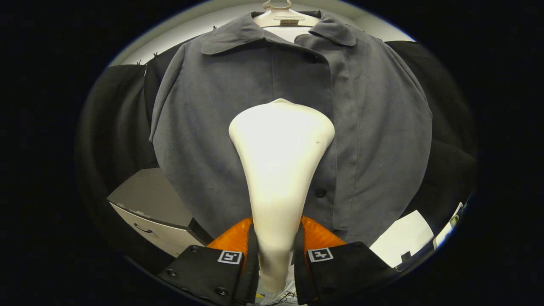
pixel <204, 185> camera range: 17 cm.
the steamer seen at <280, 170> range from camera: 11 cm.
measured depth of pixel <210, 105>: 15 cm.
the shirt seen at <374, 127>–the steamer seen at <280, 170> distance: 15 cm.
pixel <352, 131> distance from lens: 15 cm.
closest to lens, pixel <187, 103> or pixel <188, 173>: Pixel <187, 103>.
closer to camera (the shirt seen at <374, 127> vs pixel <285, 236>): Pixel <285, 236>.
